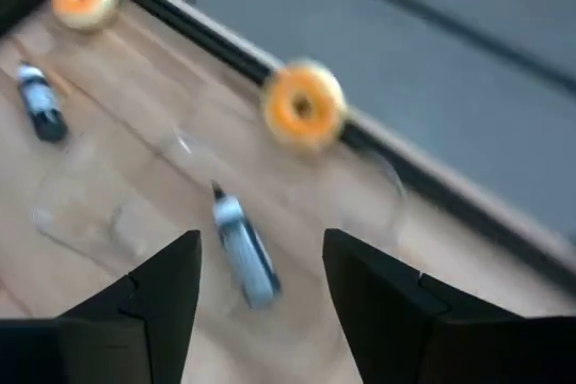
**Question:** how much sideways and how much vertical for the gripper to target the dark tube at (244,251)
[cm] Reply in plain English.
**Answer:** The sideways and vertical offset from the gripper's axis to the dark tube at (244,251) is 0 centimeters left and 11 centimeters down.

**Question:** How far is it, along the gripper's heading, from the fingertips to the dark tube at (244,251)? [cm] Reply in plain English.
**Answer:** Along the tool axis, the dark tube at (244,251) sits beyond the tool tip by 19 centimeters.

